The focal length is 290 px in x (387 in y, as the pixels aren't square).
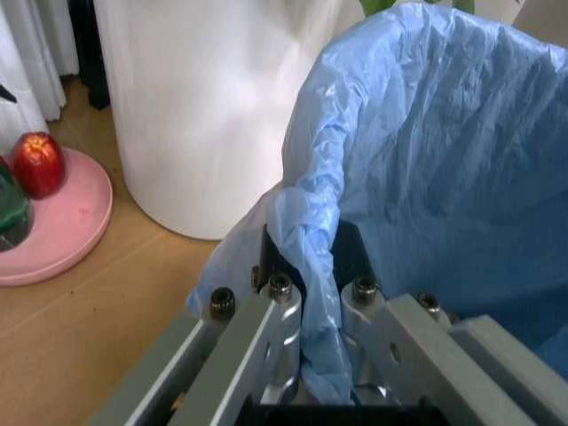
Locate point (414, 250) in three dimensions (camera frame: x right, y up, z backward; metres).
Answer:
(0.103, -0.022, -0.222)

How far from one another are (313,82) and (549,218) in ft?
0.562

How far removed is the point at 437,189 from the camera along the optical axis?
0.647ft

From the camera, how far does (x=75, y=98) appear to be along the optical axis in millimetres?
610

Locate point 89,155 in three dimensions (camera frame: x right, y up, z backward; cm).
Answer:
(-36.9, 8.2, -54.4)

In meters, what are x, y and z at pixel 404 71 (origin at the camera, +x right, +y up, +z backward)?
(0.062, 0.054, -0.145)

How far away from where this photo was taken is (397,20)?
0.424 feet

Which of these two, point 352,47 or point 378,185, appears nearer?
point 352,47

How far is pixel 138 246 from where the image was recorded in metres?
0.471

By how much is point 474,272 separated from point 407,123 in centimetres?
10.5

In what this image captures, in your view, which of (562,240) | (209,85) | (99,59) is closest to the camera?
(562,240)

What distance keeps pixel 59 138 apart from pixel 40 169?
133mm

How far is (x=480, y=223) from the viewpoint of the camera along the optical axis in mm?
199

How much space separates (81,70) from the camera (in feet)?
2.079

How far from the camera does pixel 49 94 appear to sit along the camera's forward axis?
529 mm

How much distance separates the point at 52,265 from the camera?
0.400 metres

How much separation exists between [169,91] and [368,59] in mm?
309

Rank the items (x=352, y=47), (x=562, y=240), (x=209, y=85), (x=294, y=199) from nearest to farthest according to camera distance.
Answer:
(x=294, y=199) < (x=352, y=47) < (x=562, y=240) < (x=209, y=85)

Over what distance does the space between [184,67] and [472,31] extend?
0.298m

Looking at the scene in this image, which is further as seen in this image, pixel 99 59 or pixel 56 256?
pixel 99 59

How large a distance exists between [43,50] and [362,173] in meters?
0.603

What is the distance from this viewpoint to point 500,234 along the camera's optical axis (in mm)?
195
